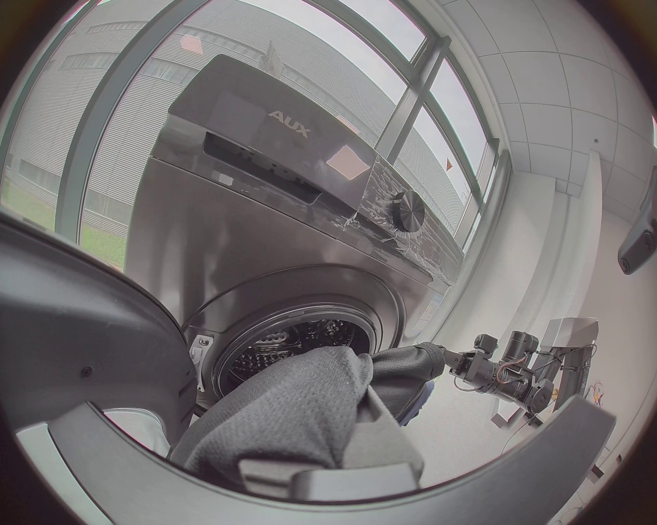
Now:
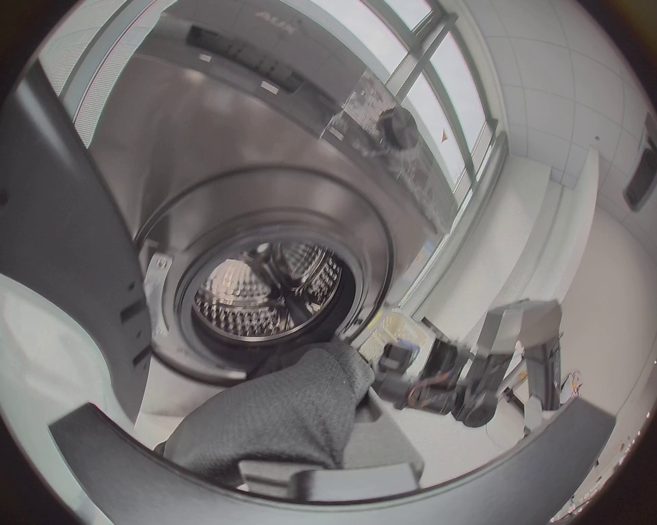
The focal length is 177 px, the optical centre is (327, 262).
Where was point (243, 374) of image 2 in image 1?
hidden
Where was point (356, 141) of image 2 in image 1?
[368, 234]
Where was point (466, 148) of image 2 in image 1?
[471, 173]
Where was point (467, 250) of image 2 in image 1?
[479, 275]
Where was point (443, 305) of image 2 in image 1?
[458, 335]
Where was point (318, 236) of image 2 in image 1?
[337, 312]
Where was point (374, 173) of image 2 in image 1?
[384, 256]
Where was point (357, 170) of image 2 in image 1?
[370, 257]
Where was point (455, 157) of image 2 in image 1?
[461, 183]
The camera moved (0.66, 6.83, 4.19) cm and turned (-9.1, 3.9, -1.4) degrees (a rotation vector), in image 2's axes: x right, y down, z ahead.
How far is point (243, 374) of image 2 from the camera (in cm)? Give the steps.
Match in image 1: hidden, so can't triangulate
Depth: about 30.7 cm
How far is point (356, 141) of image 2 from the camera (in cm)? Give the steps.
Match in image 1: (368, 234)
Lens distortion: too large to triangulate
Depth: about 17.6 cm
